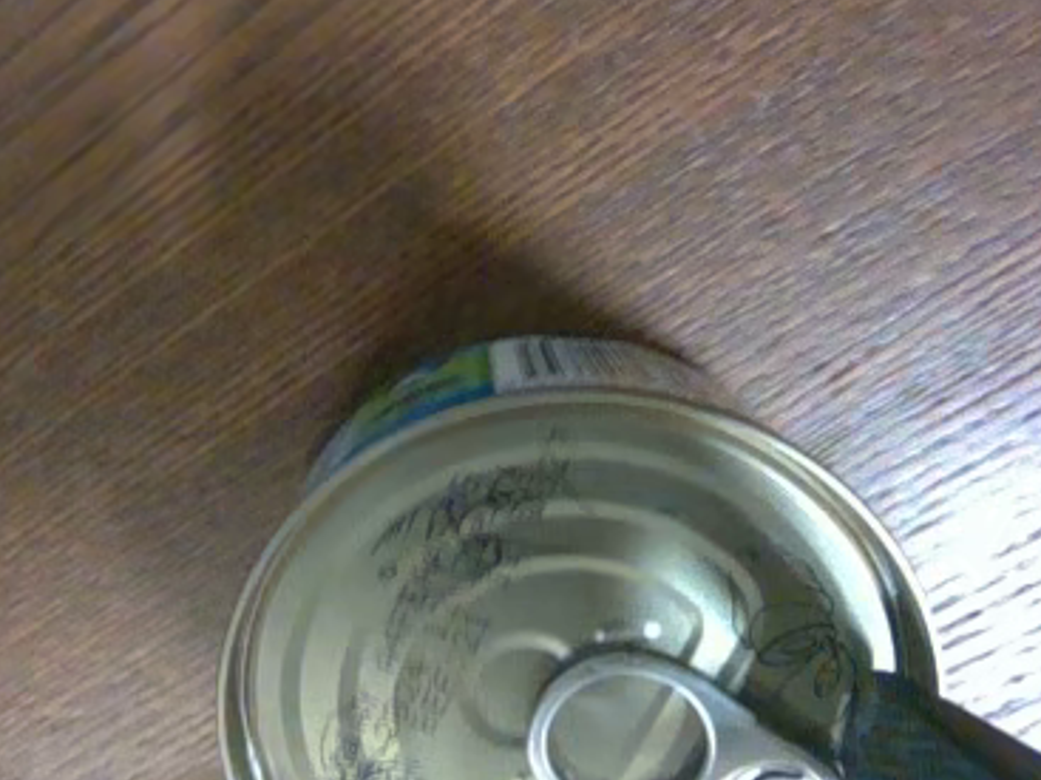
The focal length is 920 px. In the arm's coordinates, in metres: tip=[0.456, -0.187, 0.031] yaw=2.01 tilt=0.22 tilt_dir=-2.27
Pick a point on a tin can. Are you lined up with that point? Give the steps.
Tin can: pixel (582, 599)
Where the gripper would land: (391, 695)
Offset right in the image ~ 0.020 m
Offset up in the image ~ 0.012 m
Image right, in the arm's axes = (cos(yaw), sin(yaw)) = (cos(2.01), sin(2.01)) = (-0.425, 0.905)
Image up, in the arm's axes = (-sin(yaw), cos(yaw)) = (-0.905, -0.425)
Move = offset right * image right + offset up * image up = 0.020 * (-0.425, 0.905) + 0.012 * (-0.905, -0.425) = (-0.019, 0.013) m
New position = tip + move = (0.456, -0.187) + (-0.019, 0.013) = (0.437, -0.174) m
Length of the move = sqrt((-0.019)**2 + 0.013**2) = 0.023 m
Lined up (within 0.02 m)? 0.023 >= 0.02, so no
